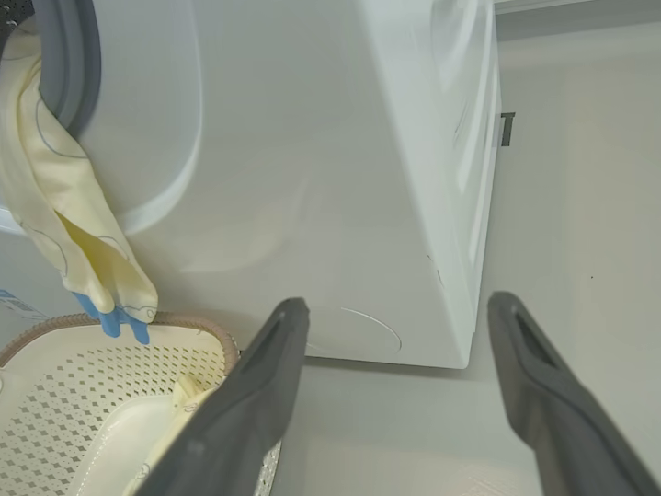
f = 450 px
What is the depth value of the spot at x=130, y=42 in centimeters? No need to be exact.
Its depth is about 24cm.
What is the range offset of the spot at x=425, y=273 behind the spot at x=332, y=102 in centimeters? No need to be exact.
My estimate is 8cm.
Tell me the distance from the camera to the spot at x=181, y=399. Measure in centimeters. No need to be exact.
47cm or so.
